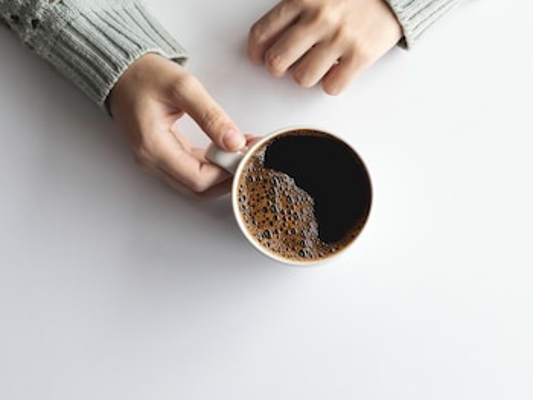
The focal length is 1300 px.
Q: Tell me the distance from the viewpoint to the mug rim at [264, 145].
A: 793 millimetres
Q: how far away is the white coffee mug at [299, 193] from the camera in this shot
A: 801 millimetres
Q: depth from camera for the surface at [491, 286]
A: 838 millimetres
Q: I'm wondering how far the surface at [38, 178] is from the white coffee mug at [299, 193].
A: 176 millimetres
Q: the depth at the surface at [382, 300]?
A: 836 millimetres
Q: Measure the mug rim at [264, 145] to the surface at [256, 12], straight line.
A: 111 millimetres
Q: Tell me the distance from the viewpoint to the surface at [256, 12].
A: 860 millimetres
